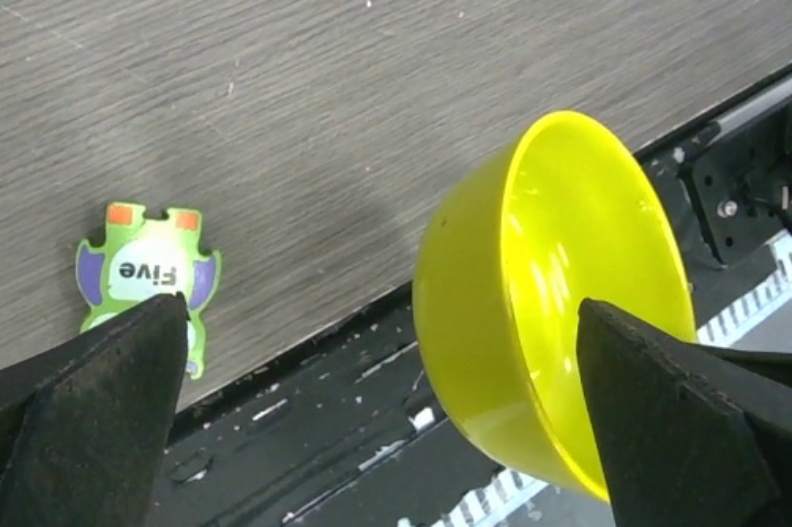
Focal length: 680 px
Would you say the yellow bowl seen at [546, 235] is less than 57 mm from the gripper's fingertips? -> no
